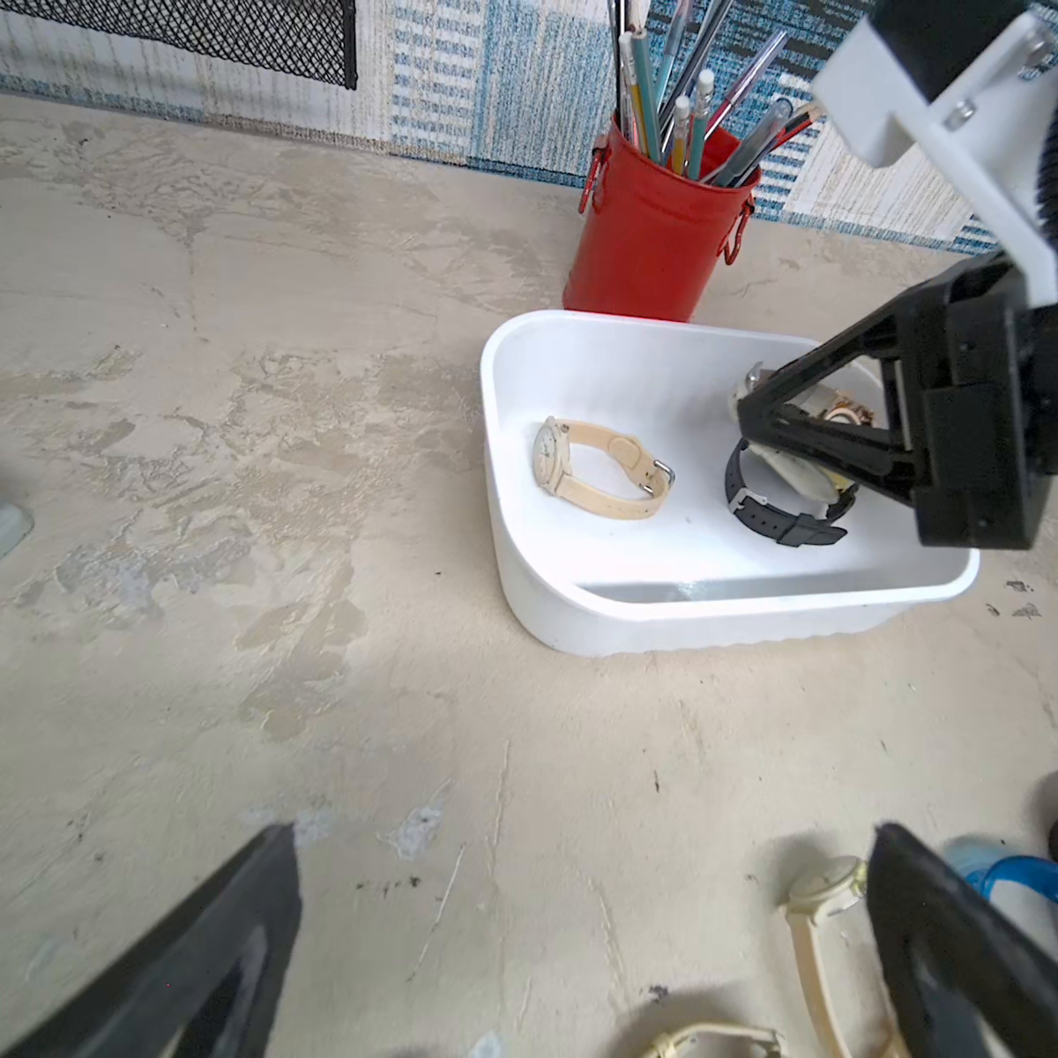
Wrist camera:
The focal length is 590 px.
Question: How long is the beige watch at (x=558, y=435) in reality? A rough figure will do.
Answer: 8cm

